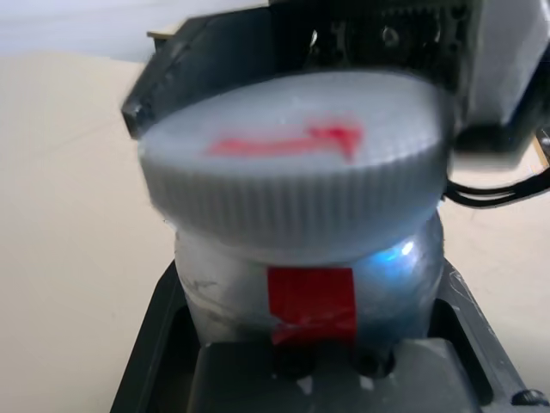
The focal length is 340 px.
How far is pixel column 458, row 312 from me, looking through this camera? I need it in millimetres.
Close to 73 mm.

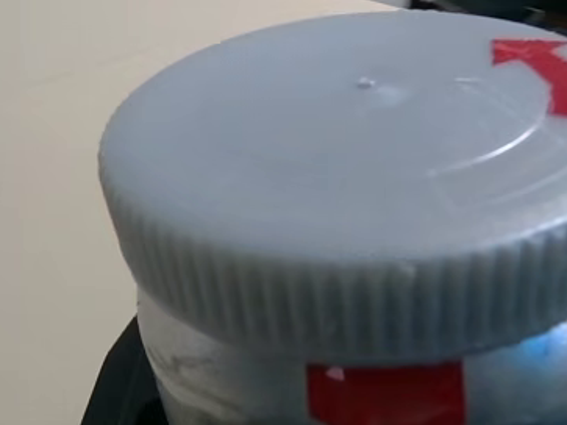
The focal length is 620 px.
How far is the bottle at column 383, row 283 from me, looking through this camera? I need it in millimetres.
Close to 51 mm.

